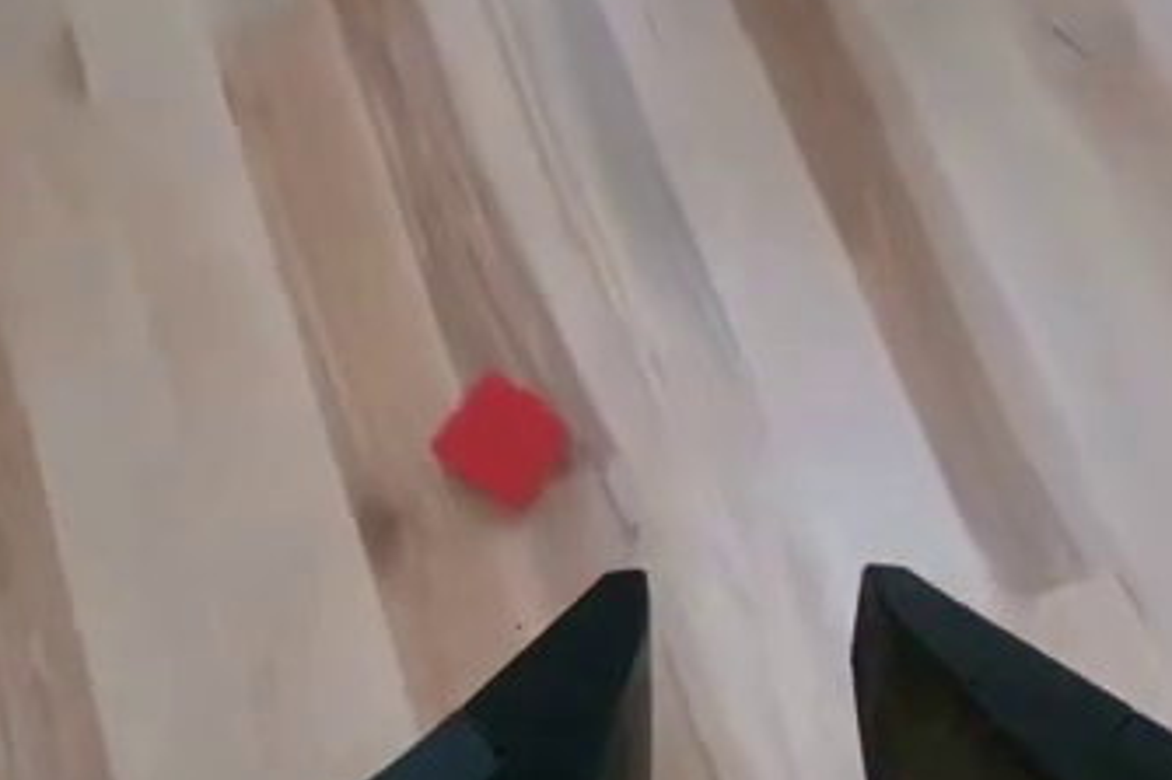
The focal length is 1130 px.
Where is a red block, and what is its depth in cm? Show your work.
Location: (505, 438)
Edge pixels: (460, 408), (552, 478)
Span in the image = √((552 - 460)² + (478 - 408)²) = 116 px
True span ≈ 3.4 cm
Depth = focal length × true span / span in the image = 1130 × 3.4 / 116 = 33.1 cm
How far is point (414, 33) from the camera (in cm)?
39.7
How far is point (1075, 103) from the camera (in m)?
0.390
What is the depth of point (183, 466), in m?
0.355
